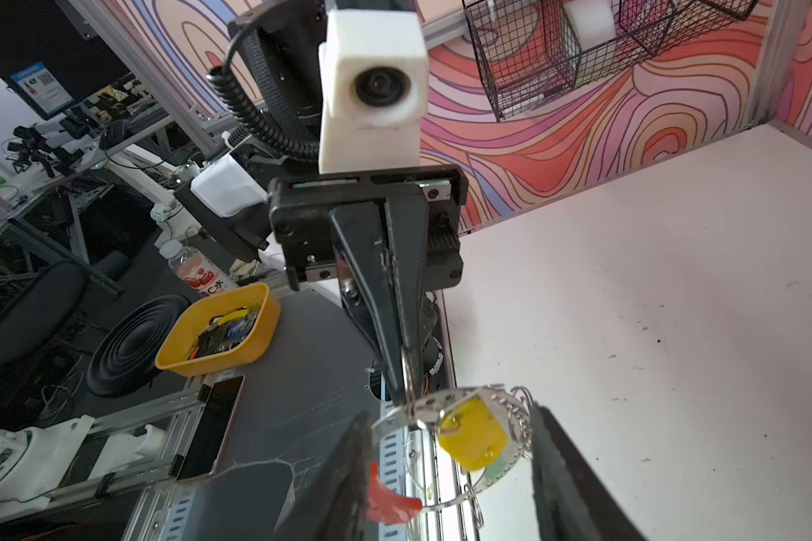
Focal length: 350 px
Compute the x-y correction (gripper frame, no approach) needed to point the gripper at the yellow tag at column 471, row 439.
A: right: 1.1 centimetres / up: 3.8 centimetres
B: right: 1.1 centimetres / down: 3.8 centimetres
B: right: 1.1 centimetres / down: 3.8 centimetres

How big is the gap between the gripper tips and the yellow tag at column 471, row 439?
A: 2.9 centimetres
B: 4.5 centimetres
B: 4.5 centimetres

